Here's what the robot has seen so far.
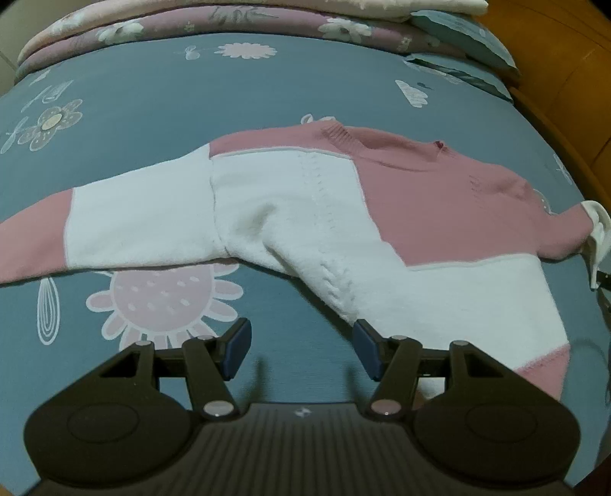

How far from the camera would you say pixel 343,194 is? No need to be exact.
12 in.
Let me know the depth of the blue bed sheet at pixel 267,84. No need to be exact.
17 in.
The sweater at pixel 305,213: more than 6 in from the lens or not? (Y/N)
Y.
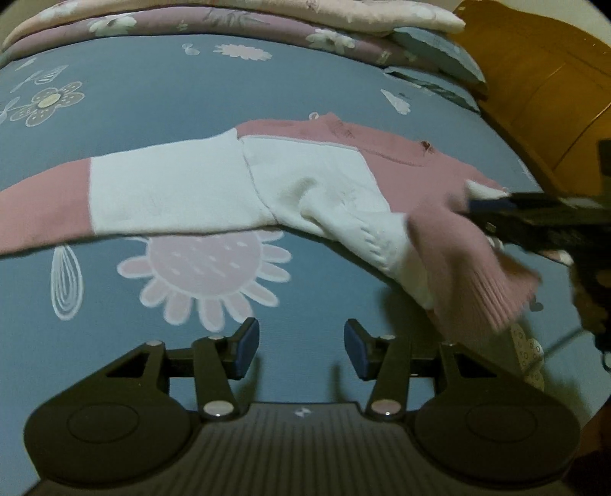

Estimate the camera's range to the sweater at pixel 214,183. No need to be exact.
10 in.
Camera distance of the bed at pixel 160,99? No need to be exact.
14 in.
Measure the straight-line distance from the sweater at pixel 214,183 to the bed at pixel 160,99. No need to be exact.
9 in.
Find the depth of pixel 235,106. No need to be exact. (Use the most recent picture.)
15 in.
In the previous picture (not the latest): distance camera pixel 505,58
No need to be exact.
24 in.
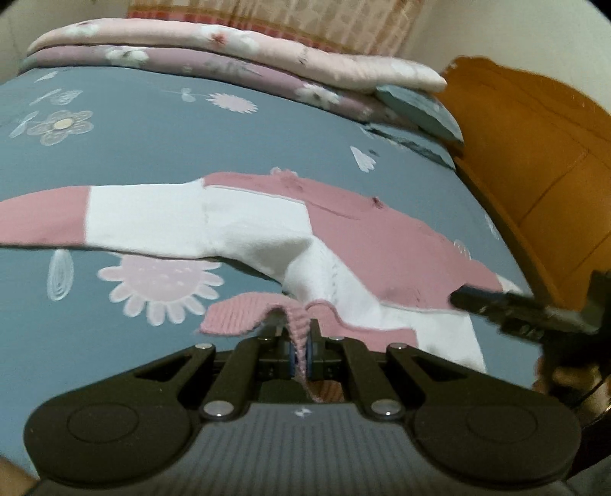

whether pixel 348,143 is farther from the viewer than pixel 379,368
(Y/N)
Y.
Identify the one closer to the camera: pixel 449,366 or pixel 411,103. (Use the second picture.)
Pixel 449,366.
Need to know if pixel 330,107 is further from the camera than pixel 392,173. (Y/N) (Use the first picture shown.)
Y.
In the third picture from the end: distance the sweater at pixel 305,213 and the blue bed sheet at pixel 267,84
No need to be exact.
13 in.
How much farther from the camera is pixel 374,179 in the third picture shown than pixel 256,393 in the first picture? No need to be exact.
18 in.
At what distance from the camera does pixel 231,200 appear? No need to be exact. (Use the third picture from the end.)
10 in.
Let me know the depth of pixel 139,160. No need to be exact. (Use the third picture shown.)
16 in.
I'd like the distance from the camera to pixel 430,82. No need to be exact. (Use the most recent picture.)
33 in.
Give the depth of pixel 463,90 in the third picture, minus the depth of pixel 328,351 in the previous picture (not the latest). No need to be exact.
35 in.
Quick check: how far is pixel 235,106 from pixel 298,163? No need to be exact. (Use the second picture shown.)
7 in.
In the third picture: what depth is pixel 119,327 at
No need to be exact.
9 in.
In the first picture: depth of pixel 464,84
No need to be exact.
27 in.
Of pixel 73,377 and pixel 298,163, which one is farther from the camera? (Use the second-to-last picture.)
Pixel 298,163.
